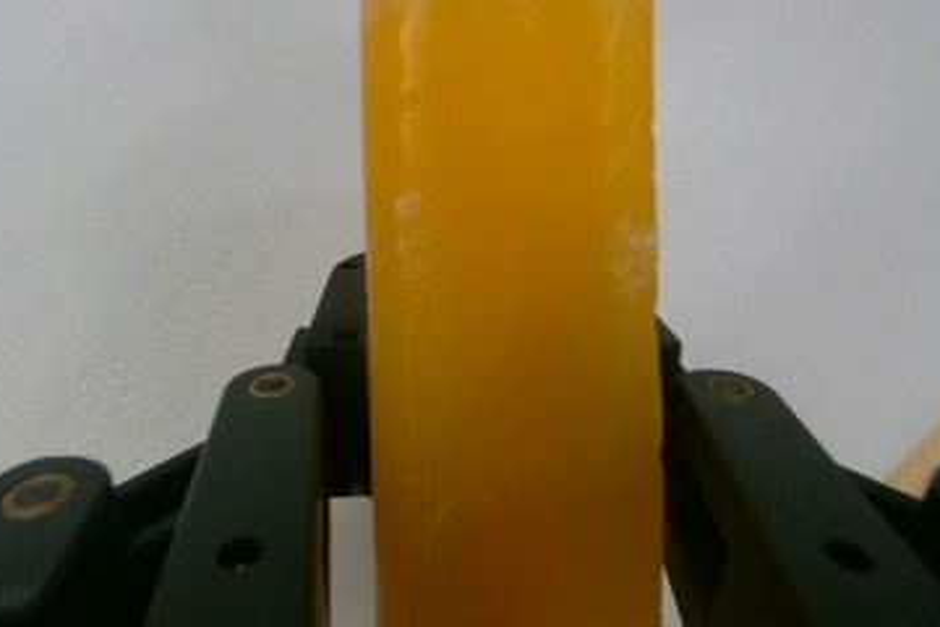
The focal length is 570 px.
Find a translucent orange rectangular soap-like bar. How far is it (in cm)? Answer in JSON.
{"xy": [513, 246], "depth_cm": 7.1}
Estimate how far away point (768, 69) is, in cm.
16.7
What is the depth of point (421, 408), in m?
0.072
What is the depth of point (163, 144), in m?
0.158
